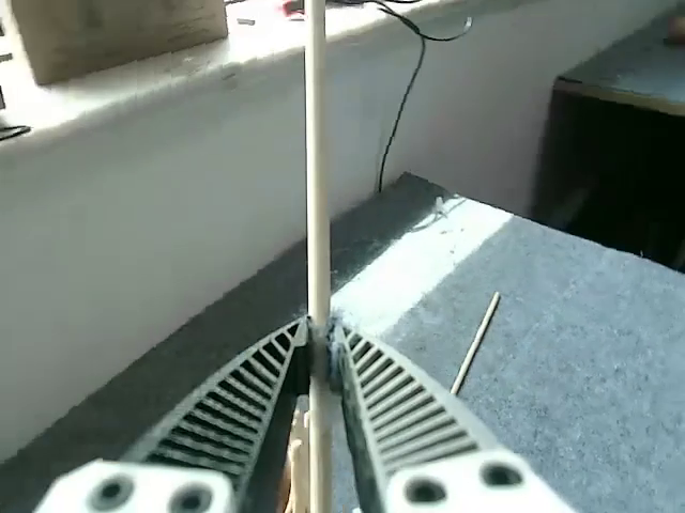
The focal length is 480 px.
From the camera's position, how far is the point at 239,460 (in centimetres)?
8.5

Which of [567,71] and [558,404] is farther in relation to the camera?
[567,71]

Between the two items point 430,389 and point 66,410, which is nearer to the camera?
point 430,389

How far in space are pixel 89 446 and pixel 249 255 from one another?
10.02 inches

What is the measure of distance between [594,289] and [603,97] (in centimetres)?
73.2

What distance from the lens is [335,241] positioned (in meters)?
0.65

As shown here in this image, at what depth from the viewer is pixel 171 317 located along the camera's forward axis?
20.87 inches

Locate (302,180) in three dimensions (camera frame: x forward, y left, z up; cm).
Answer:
(60.2, 5.1, 9.5)

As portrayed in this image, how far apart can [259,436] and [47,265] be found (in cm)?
39.1

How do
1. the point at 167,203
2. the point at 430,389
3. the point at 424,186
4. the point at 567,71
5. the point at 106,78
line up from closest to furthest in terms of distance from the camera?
the point at 430,389 < the point at 106,78 < the point at 167,203 < the point at 424,186 < the point at 567,71

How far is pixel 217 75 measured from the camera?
0.43 metres

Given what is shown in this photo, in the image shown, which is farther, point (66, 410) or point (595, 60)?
point (595, 60)

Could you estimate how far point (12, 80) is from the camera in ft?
1.29

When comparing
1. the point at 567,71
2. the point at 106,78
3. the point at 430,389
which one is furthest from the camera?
the point at 567,71

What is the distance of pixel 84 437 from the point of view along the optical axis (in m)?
0.45

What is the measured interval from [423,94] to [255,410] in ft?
2.28

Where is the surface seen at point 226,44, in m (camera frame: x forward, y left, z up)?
(0.467, 0.113, 0.205)

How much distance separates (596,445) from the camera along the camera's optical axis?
0.40m

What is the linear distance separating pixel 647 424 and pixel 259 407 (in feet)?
1.41

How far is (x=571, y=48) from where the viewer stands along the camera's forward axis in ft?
3.55

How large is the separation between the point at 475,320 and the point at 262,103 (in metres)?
0.32

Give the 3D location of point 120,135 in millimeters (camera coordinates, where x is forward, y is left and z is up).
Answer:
(400, 184, 100)

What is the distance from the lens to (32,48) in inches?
14.66
